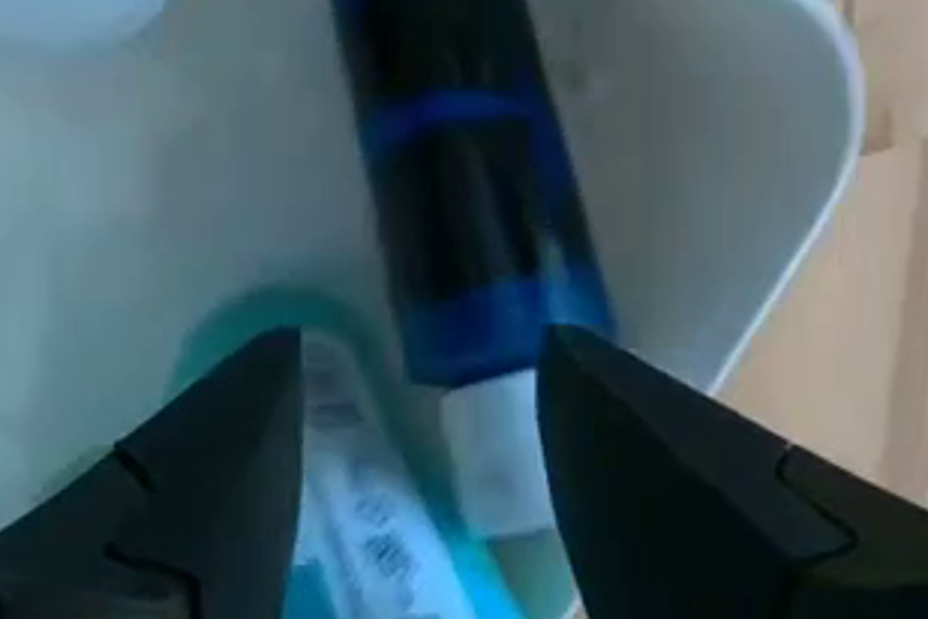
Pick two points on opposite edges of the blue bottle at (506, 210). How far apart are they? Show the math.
True span ≈ 3.1 cm
Edges: (383, 244), (577, 192)
Apparent span = √((577 − 383)² + (244 − 192)²) = 201 px
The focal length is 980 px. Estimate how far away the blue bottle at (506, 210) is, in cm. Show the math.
Depth = focal length × true span / apparent span = 980 × 3.1 / 201 = 15.1 cm
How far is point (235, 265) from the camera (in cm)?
20.4
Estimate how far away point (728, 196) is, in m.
0.15
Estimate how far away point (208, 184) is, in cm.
19.6
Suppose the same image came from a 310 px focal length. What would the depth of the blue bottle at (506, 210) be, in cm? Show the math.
Depth = focal length × true span / apparent span = 310 × 3.1 / 201 = 4.8 cm
